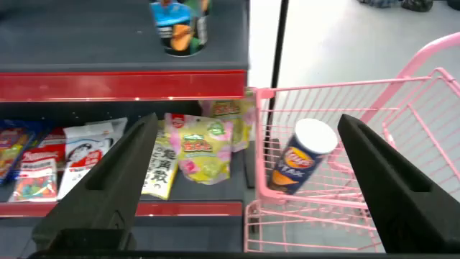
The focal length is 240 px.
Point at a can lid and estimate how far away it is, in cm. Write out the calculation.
Pixel: (317, 137)
Edge pixels: (295, 126), (335, 145)
Span in the image = √((335 − 295)² + (145 − 126)²) = 44 px
Actual span ≈ 7.0 cm
Depth = focal length × actual span ÷ span in the image = 240 × 7.0 ÷ 44 = 38.2 cm
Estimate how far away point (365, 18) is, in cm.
250.1
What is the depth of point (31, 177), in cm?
67.6
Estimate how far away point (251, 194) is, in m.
1.14
